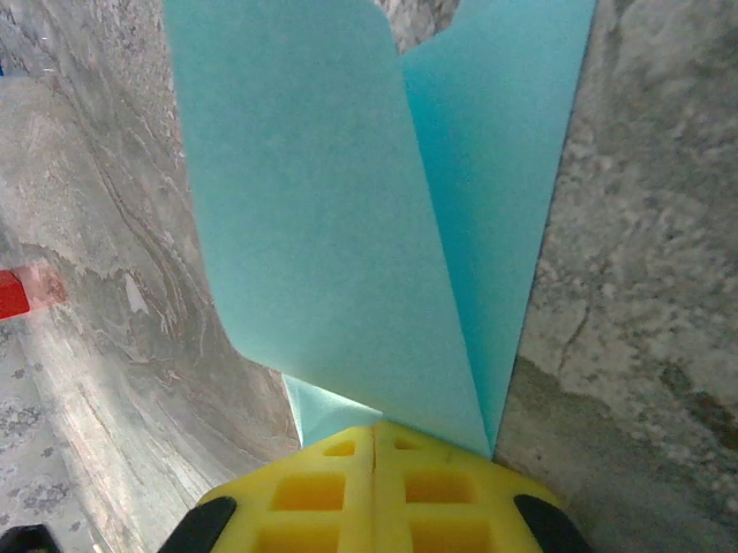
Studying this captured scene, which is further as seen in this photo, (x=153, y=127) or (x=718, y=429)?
(x=153, y=127)

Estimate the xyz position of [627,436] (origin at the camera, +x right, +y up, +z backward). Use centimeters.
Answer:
(3.3, -2.1, -5.8)

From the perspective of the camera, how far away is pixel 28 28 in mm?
187

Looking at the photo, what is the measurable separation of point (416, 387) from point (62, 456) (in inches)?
28.25

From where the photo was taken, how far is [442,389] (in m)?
0.077

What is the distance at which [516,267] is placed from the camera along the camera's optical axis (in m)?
0.062

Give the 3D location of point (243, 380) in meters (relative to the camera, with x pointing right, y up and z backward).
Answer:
(-0.038, -0.031, -0.134)

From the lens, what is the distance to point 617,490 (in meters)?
0.061

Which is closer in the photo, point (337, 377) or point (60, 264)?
point (337, 377)

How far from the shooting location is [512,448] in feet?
0.235

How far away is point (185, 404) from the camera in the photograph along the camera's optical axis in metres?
0.180

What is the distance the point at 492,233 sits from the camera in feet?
0.207

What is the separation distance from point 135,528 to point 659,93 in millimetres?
435

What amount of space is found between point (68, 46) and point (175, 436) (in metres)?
0.161

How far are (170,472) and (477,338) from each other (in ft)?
0.718

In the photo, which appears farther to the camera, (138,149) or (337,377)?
(138,149)

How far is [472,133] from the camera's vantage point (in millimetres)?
61

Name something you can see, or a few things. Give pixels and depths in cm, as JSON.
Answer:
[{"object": "paper", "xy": [346, 207], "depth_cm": 7.0}]
